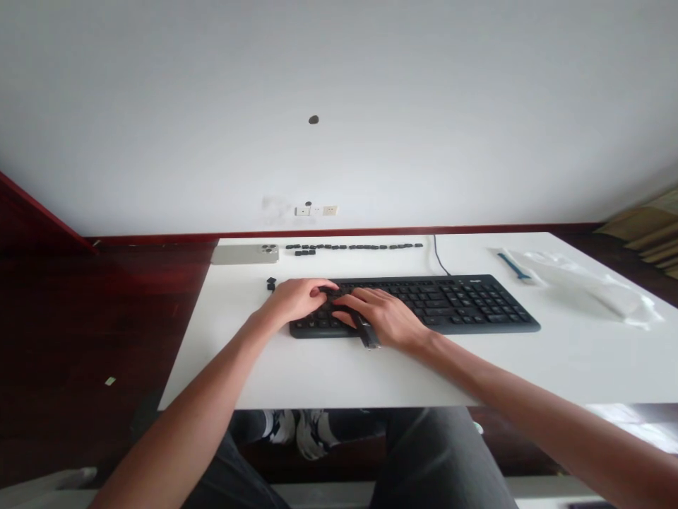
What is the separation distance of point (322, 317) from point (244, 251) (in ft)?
0.91

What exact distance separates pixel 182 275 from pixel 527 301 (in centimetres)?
166.1

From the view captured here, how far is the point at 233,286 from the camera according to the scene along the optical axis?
420 millimetres

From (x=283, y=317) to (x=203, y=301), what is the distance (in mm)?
194

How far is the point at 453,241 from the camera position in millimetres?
662

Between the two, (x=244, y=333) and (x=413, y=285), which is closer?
(x=244, y=333)

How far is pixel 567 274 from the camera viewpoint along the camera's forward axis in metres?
0.60

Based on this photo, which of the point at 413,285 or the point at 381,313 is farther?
the point at 413,285

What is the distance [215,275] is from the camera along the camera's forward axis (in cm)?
43.9

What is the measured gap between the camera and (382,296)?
15.40 inches

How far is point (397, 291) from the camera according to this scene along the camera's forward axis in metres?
0.47

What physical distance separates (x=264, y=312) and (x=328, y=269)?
0.22 meters

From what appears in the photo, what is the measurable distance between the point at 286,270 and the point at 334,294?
13.2cm

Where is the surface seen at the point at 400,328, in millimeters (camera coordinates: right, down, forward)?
(85, 145, 358)

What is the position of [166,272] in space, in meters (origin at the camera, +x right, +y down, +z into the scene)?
(-1.209, 0.171, 1.309)

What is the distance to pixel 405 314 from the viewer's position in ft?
1.23

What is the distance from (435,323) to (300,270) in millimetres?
276

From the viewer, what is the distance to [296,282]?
365mm

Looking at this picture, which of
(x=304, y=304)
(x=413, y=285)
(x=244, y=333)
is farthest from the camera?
(x=413, y=285)

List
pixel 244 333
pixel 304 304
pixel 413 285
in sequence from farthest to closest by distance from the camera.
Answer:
pixel 413 285, pixel 304 304, pixel 244 333

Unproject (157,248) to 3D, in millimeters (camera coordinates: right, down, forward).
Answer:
(-1421, -61, 1439)

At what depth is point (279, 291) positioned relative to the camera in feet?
1.15
